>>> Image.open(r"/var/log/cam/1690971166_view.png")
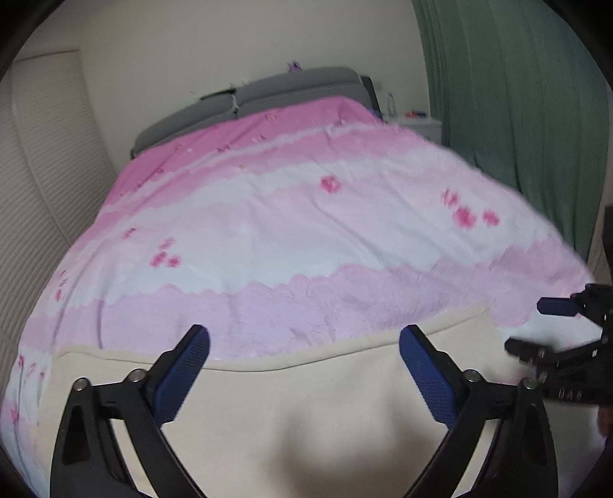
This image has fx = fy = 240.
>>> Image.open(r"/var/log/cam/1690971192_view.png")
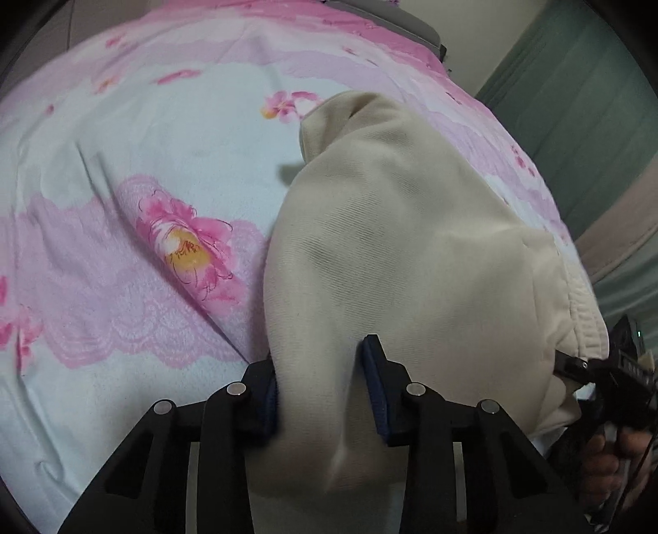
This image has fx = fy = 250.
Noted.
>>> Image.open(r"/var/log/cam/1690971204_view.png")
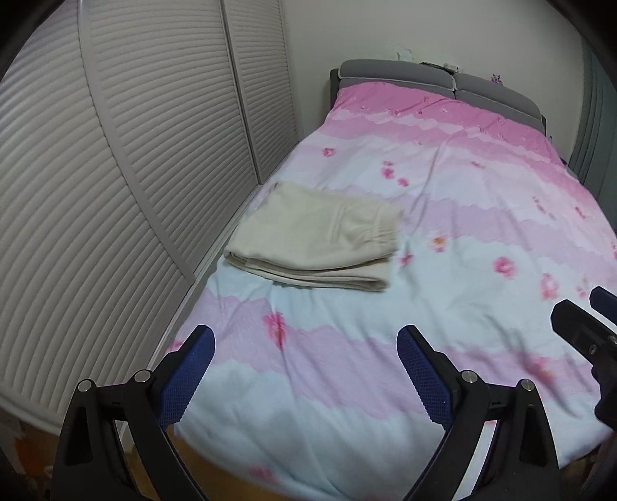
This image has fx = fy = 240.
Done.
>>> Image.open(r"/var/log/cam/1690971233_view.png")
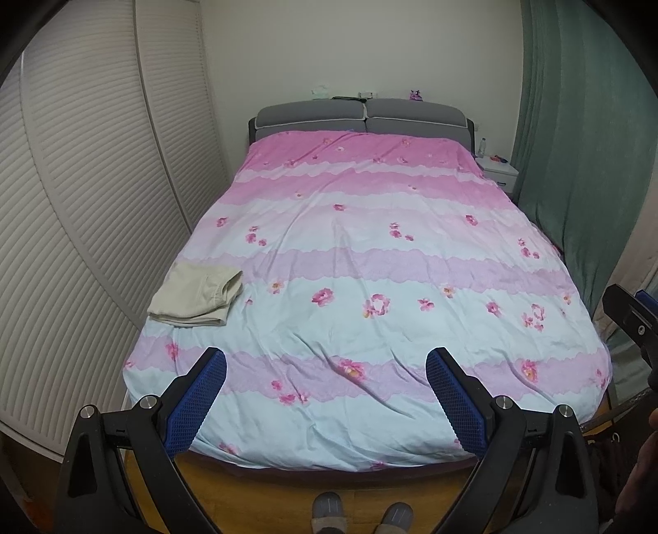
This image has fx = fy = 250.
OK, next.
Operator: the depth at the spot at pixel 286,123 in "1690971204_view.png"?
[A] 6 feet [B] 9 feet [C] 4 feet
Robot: A
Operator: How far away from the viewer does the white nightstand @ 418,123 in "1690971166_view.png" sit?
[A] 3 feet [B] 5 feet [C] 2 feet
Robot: B
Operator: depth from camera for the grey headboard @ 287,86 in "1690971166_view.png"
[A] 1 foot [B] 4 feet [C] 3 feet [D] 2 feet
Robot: B
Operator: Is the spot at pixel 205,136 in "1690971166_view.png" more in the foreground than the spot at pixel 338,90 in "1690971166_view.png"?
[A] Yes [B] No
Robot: A
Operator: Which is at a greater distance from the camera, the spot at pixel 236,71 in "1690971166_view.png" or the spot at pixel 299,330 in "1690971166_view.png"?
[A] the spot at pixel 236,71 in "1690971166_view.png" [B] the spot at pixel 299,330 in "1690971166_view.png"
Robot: A
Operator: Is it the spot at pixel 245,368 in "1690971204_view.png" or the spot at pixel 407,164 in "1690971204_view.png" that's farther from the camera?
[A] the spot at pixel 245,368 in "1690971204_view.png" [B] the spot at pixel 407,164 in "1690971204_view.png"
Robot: B
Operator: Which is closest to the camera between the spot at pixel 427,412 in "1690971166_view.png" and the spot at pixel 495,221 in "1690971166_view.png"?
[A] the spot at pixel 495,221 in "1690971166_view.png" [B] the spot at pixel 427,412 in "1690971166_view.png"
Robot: B
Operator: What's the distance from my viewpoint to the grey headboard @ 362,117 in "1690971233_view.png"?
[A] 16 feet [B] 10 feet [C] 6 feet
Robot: C
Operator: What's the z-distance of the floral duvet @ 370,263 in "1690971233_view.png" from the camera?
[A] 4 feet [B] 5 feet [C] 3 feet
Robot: C
